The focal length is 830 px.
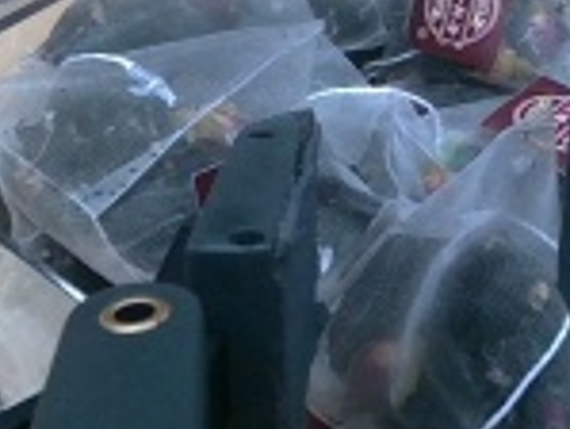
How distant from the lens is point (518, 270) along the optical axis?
0.121 m

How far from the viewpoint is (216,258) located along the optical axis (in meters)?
0.075

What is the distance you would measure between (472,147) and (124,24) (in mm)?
62

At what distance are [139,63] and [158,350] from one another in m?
0.068

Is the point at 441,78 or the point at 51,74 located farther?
the point at 441,78

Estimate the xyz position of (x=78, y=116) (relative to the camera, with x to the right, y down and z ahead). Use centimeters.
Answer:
(-3.0, -1.4, 12.3)

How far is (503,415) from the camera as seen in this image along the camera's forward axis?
11.0cm

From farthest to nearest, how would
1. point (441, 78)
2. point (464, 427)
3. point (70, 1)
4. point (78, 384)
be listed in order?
point (441, 78)
point (70, 1)
point (464, 427)
point (78, 384)

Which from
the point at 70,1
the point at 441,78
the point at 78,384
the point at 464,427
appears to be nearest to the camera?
the point at 78,384

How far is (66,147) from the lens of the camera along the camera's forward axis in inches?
4.75

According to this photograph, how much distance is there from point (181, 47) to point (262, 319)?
65 millimetres

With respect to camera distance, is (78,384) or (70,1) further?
(70,1)

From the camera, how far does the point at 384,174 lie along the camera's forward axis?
13.7 cm

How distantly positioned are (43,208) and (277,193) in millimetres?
52

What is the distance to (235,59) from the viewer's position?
0.129 m

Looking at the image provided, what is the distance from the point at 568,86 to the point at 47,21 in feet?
0.295

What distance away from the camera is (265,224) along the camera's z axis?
7.8cm

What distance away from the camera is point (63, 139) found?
12.1 cm

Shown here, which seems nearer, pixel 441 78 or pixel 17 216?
pixel 17 216

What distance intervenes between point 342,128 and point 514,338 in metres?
0.046

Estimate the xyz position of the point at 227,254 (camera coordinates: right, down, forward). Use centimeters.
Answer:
(-0.5, 0.3, 7.4)

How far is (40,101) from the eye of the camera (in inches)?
4.90

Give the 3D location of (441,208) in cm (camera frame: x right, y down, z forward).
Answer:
(2.3, -0.1, 12.1)
